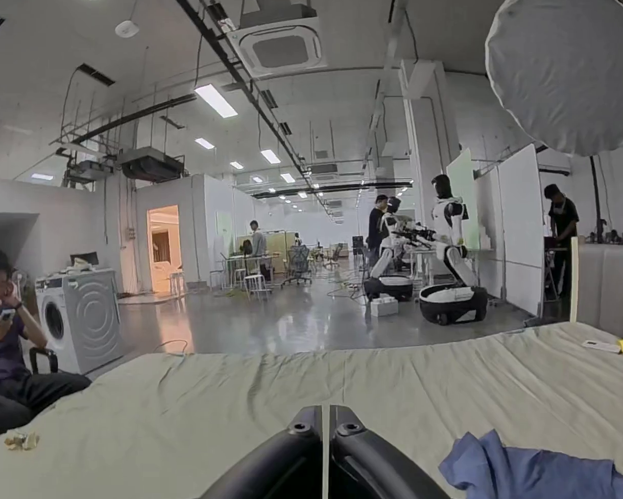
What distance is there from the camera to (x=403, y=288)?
12.753ft

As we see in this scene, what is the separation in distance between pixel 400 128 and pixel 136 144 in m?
6.737

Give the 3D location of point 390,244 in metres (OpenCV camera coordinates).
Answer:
(1.092, -0.086, 3.947)

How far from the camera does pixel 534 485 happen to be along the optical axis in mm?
254

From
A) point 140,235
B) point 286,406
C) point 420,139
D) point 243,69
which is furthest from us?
point 140,235

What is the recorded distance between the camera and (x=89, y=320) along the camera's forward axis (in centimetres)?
191.5

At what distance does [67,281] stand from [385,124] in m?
7.308

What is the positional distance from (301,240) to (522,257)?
18.070 ft

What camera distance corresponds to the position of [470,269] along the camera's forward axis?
9.112 feet

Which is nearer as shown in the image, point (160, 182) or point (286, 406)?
point (286, 406)

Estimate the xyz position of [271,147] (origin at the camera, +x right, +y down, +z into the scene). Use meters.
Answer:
(-1.097, -2.827, 7.745)

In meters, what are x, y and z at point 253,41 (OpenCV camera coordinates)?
(-0.673, -2.371, 2.747)

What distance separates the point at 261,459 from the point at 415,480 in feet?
0.140

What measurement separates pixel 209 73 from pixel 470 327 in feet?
18.242

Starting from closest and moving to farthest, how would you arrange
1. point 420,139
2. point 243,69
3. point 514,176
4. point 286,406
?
point 286,406 < point 514,176 < point 243,69 < point 420,139

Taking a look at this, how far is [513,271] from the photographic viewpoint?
9.398 feet

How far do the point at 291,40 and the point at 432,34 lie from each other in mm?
3552

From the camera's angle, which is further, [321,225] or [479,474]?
[321,225]

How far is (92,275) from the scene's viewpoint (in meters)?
2.027

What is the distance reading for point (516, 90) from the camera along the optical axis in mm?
966

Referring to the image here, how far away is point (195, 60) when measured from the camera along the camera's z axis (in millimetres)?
4492

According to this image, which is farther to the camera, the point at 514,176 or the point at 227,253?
the point at 227,253

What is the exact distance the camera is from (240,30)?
253.3cm
